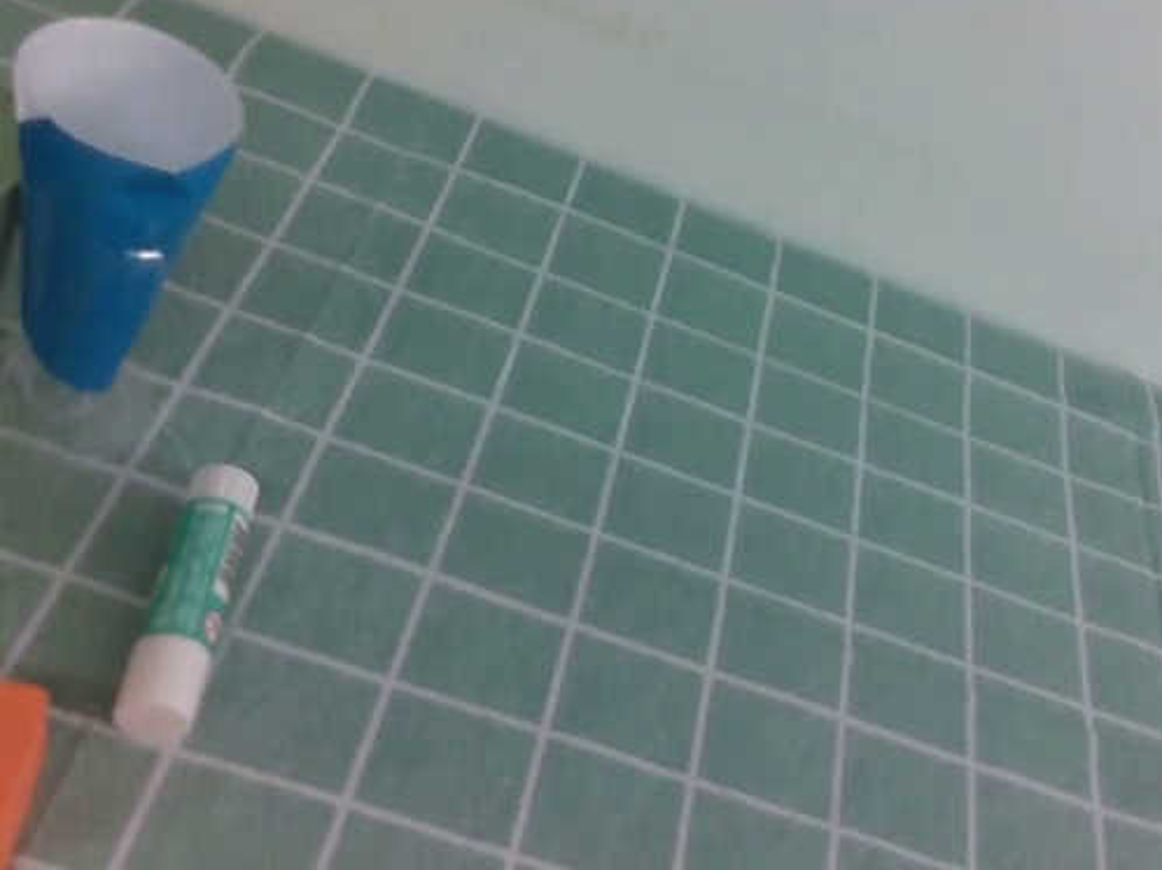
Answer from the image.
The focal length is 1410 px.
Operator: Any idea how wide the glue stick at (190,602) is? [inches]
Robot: About 0.8 in
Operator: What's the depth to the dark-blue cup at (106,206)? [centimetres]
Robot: About 36.1 cm
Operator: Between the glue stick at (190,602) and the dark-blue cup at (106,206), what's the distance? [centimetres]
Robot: About 11.4 cm
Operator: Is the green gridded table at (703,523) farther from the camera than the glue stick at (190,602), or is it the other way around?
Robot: The green gridded table
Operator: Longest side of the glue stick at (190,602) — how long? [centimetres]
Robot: About 8.6 cm
